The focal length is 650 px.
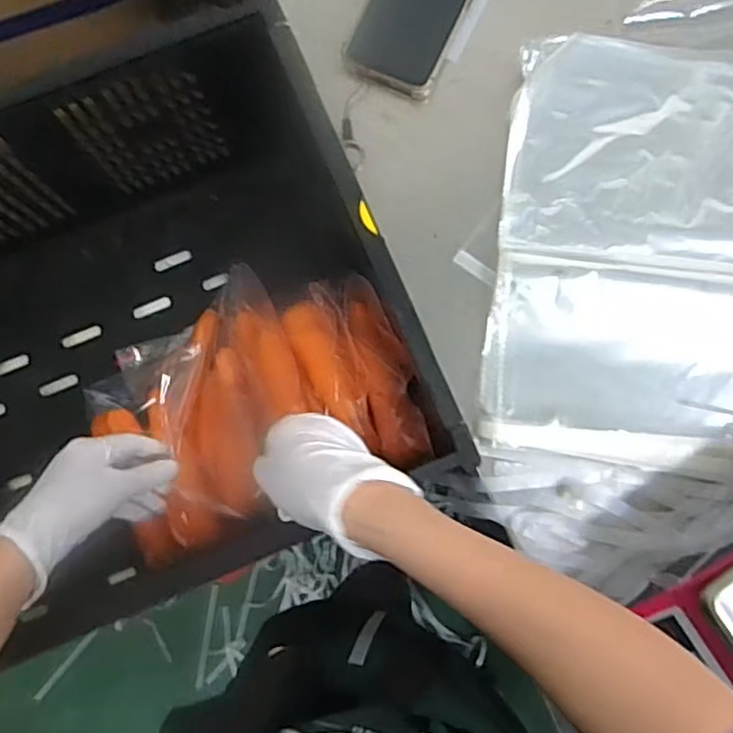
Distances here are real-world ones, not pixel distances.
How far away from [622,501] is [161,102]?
0.490 m

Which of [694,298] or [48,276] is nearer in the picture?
[694,298]

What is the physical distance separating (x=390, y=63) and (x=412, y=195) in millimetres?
107

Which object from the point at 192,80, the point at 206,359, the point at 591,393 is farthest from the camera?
the point at 206,359

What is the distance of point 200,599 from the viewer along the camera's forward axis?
1295mm

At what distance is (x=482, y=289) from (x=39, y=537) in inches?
14.31

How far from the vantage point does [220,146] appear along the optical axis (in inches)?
26.64

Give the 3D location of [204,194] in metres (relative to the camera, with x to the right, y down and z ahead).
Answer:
(-0.169, -0.180, 0.706)

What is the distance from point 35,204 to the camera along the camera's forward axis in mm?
626

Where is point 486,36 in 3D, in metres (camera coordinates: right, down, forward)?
(0.101, -0.272, 0.550)

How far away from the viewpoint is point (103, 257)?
0.709 meters

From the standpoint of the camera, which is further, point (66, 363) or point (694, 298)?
point (66, 363)

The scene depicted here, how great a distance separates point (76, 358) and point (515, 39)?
1.707 feet

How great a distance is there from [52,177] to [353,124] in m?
0.331

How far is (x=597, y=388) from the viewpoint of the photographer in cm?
49.1

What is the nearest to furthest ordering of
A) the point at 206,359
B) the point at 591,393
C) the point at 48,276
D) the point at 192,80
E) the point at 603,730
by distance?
the point at 603,730, the point at 591,393, the point at 192,80, the point at 206,359, the point at 48,276

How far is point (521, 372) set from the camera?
0.495 metres

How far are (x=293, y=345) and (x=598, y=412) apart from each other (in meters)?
0.273

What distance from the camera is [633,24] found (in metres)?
0.550

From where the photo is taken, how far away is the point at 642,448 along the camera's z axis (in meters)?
0.482

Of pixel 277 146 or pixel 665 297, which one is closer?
pixel 665 297

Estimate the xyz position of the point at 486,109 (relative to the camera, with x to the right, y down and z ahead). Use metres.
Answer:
(0.099, -0.208, 0.539)

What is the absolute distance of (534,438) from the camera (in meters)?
0.488
